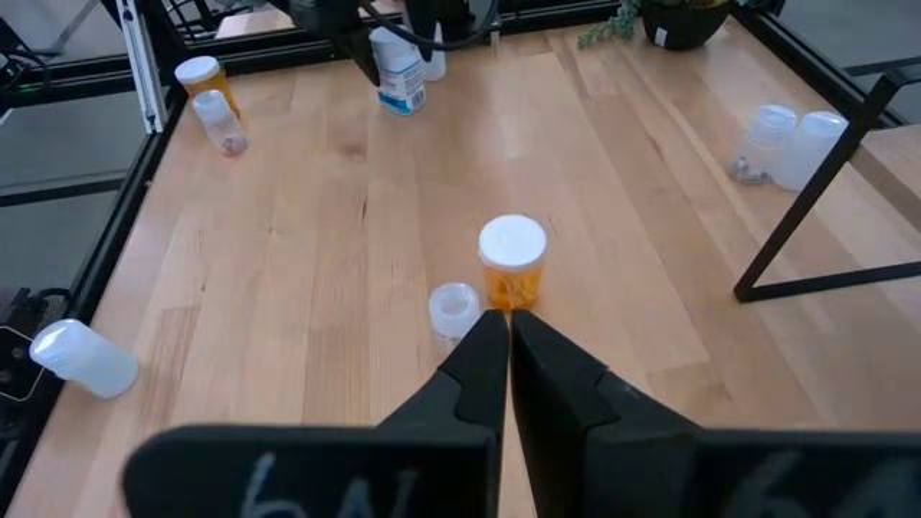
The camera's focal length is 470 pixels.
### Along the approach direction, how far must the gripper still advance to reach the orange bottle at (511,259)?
7.4 in

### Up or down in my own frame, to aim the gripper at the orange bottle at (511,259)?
down

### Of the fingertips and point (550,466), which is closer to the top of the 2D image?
the fingertips

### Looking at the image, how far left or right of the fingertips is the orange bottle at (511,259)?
right: 0.9 in

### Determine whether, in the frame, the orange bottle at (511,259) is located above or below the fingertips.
above

